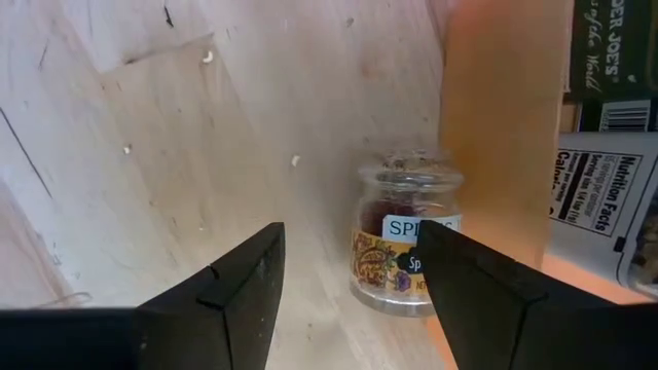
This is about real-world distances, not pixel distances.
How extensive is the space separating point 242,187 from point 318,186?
32 mm

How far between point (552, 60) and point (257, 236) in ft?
0.335

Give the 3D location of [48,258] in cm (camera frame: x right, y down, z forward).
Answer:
(-10.9, 2.8, 12.9)

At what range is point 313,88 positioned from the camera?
13.9 cm

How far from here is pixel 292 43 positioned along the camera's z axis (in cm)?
13.5

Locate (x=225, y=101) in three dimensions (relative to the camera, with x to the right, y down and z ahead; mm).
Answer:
(-42, -33, 133)

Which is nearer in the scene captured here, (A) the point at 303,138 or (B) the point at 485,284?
(B) the point at 485,284

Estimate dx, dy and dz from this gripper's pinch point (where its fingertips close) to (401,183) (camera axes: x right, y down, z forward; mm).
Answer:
(14, -19, 8)

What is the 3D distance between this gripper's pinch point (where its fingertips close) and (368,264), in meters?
0.017

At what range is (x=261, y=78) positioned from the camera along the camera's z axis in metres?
0.135

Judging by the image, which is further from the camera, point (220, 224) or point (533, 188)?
point (220, 224)

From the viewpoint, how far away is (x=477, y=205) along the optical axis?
0.402ft

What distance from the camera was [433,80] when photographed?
0.490 feet

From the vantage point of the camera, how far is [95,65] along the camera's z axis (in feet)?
0.401

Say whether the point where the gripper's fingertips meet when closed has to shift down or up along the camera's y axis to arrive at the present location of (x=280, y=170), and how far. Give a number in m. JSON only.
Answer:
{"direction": "up", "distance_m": 0.025}

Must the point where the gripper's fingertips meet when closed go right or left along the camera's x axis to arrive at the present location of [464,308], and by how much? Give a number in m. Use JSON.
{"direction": "right", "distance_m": 0.021}

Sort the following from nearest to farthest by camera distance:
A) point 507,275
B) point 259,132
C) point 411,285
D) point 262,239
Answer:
point 507,275
point 262,239
point 411,285
point 259,132

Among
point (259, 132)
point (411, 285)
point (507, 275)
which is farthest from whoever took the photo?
point (259, 132)

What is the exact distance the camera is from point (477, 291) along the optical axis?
0.074 meters

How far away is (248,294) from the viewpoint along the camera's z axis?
0.231 ft

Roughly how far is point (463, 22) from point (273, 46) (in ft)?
0.256

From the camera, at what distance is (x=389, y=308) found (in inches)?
4.74

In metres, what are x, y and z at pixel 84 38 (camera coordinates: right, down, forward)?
(-0.089, -0.053, 0.120)

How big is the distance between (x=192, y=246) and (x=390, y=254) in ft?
0.266

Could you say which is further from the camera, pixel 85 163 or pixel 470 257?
pixel 85 163

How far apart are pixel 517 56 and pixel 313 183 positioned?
0.289 ft
